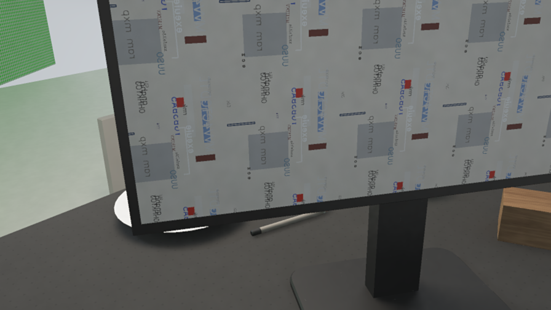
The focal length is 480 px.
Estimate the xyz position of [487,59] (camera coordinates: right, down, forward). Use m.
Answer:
(0.199, -0.090, 0.455)

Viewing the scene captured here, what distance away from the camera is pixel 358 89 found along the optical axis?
438mm

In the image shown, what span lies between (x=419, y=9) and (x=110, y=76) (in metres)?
0.268

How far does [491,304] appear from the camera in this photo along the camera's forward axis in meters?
0.530

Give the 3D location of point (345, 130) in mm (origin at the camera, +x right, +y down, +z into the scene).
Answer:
(65, -23, 450)

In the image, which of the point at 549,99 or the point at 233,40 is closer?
the point at 233,40

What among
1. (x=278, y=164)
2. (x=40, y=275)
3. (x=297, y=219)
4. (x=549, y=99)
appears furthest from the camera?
(x=297, y=219)

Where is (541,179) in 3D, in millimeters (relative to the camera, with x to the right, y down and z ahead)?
(286, 26, 522)

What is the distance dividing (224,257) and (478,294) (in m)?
0.312

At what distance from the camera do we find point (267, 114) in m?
0.428

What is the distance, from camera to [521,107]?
483mm

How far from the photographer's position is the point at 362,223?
2.354ft

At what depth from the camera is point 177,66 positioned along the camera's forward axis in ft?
1.300

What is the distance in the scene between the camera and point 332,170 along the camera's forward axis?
0.463m

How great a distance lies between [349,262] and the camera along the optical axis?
1.996 ft

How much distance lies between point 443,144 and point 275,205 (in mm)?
177

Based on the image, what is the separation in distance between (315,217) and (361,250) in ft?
0.354

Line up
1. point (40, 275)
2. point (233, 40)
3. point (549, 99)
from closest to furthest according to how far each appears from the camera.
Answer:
point (233, 40)
point (549, 99)
point (40, 275)

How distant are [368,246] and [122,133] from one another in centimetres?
29.5

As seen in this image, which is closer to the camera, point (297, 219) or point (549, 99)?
point (549, 99)

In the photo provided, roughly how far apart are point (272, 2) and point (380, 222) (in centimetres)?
25.3

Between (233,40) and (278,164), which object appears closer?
(233,40)

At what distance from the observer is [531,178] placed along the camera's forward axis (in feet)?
1.701
